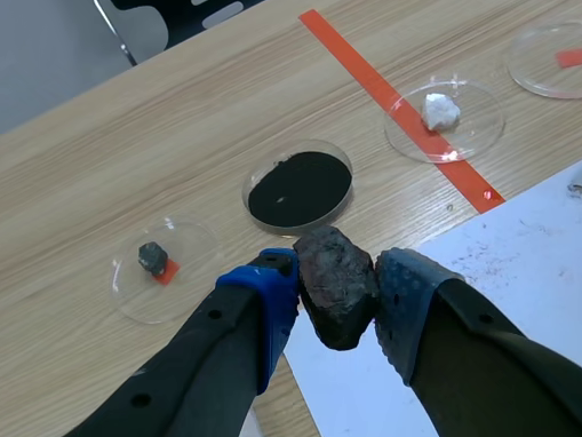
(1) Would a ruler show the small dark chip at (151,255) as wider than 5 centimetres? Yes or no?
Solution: No.
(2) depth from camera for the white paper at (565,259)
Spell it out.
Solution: Twenty-eight centimetres.
